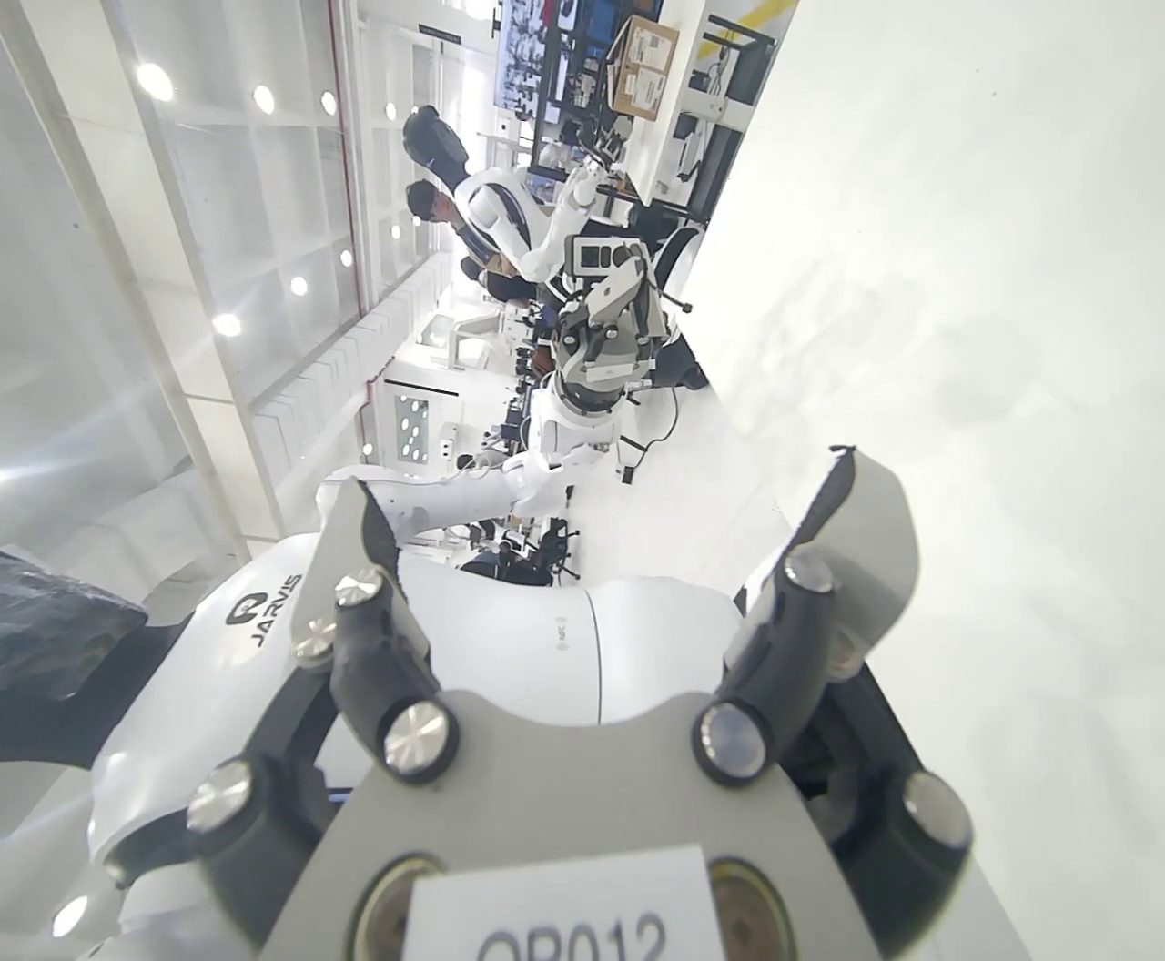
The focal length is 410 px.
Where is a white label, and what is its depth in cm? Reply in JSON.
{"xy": [644, 905], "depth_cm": 4.3}
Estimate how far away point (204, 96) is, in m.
3.01
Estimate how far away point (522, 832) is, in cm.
5.0
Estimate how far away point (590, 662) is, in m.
0.43
